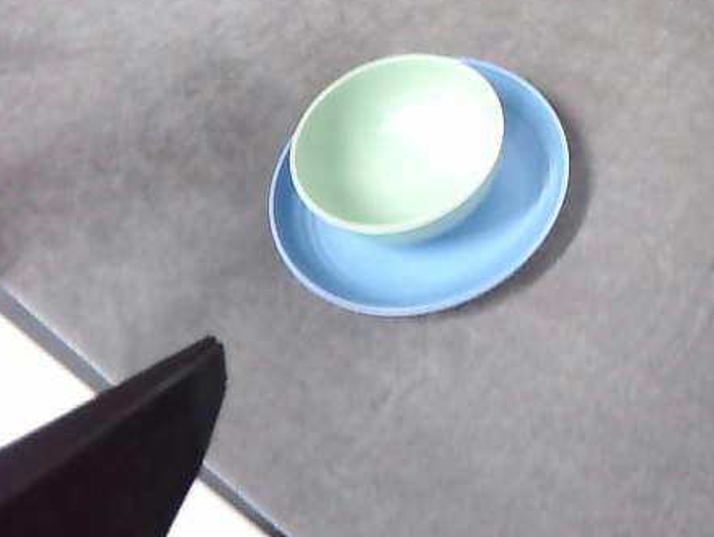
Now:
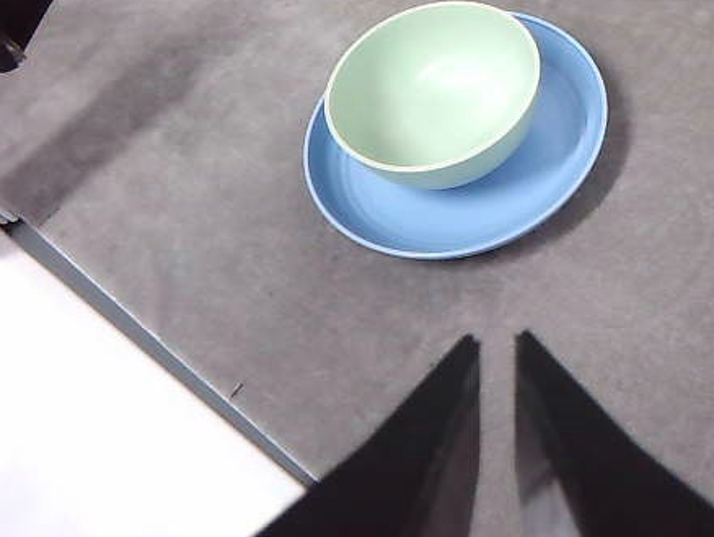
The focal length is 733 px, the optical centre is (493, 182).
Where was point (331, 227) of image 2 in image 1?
[298, 281]
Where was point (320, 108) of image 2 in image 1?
[284, 159]
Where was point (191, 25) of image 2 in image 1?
[150, 63]
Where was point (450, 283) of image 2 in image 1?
[418, 335]
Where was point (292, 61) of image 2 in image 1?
[255, 103]
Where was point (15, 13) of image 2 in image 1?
moved
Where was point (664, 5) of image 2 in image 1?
[622, 52]
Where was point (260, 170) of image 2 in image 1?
[224, 218]
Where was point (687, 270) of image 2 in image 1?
[646, 322]
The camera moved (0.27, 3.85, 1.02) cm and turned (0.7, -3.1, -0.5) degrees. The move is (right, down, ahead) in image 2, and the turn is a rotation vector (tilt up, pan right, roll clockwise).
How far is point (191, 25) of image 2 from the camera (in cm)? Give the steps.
In image 1: (150, 63)
Lens distortion: small
Without the rotation = (150, 63) rotated by (-0.7, 3.1, 0.5) degrees = (199, 72)
Disparity in y = 72 - 25 = 47 px
Pixels from centre = 72 - 182 = -110 px
Depth = (focal length * move down - pixels from centre * move ahead) / disparity = (733 * 3.85 - (-110) * 1.02) / 47 = (2822.05 - (-112.2)) / 47 = 2934.25 / 47 = 62.4 cm
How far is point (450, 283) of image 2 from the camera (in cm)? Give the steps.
In image 1: (418, 335)
Lens distortion: small
Without the rotation = (418, 335) rotated by (-0.7, 3.1, 0.5) degrees = (456, 343)
Disparity in y = 343 - 283 = 60 px
Pixels from centre = 343 - 182 = 161 px
Depth = (focal length * move down - pixels from centre * move ahead) / disparity = (733 * 3.85 - 161 * 1.02) / 60 = (2822.05 - 164.22) / 60 = 2657.83 / 60 = 44.3 cm
